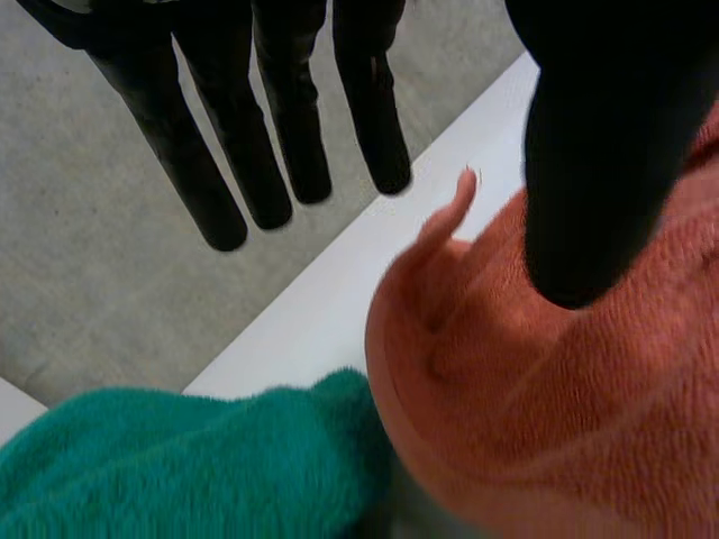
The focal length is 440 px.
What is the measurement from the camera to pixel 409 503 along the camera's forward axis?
0.175 m

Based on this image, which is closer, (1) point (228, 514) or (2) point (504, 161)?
(1) point (228, 514)

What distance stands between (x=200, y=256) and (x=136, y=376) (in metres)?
0.167

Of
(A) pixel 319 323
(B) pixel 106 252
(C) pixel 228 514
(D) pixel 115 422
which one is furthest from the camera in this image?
(B) pixel 106 252

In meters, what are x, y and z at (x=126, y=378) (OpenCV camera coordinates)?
(-0.284, 0.129, 0.532)

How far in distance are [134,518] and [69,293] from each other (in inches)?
18.52

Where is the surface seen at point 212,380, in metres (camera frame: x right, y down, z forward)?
(-0.168, 0.122, 0.502)

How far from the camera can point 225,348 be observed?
562 mm

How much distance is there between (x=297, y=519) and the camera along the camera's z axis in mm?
124

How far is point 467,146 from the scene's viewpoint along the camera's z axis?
0.508 meters

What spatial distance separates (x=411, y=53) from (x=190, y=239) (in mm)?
374

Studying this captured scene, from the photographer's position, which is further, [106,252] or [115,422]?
[106,252]

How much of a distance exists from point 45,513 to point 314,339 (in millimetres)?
286

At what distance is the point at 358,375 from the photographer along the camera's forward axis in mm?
230

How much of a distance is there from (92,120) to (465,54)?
1.559 ft

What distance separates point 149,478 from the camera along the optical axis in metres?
0.127

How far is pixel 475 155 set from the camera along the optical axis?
476mm

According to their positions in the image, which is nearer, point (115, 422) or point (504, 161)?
point (115, 422)

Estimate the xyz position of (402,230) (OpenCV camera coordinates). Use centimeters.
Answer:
(4.3, -4.4, 45.6)

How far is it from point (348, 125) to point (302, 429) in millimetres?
472

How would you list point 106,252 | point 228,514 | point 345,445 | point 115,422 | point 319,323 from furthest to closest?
1. point 106,252
2. point 319,323
3. point 115,422
4. point 345,445
5. point 228,514

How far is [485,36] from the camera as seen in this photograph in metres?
0.610

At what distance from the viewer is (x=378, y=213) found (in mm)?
542
